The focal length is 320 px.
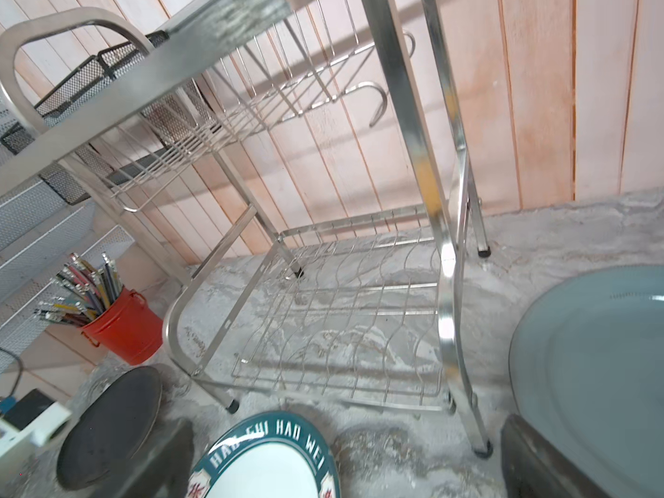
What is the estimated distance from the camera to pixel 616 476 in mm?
210

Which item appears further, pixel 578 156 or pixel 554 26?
pixel 578 156

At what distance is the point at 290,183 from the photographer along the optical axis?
0.597 m

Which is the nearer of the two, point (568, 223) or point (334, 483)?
point (334, 483)

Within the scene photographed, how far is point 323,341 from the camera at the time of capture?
1.446 ft

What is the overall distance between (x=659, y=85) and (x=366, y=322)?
0.419 m

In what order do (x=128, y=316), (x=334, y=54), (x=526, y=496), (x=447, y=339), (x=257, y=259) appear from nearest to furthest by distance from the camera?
(x=526, y=496) < (x=447, y=339) < (x=334, y=54) < (x=128, y=316) < (x=257, y=259)

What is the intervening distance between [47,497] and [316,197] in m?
0.584

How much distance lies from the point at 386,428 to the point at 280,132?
0.442 m

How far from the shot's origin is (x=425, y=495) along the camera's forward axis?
0.865 feet

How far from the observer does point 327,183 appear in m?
0.569

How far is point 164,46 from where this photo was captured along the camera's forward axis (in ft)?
0.394

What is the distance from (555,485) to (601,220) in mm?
419

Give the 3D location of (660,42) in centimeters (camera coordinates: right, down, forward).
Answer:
(33.9, -19.9, 31.6)

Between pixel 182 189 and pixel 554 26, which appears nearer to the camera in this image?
pixel 554 26

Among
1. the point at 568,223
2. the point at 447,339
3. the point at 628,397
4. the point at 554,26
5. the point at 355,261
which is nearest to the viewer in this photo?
the point at 447,339

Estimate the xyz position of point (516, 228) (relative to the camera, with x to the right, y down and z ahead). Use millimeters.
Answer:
(252, -25, 423)

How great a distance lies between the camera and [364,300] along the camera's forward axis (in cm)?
46.2

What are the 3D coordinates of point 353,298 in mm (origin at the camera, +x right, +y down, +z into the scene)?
(32, 70, 473)

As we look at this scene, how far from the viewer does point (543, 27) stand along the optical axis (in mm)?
342

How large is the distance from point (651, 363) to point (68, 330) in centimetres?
95.1

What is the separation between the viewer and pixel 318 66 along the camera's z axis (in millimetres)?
455

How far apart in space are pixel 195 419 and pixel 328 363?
0.206 m
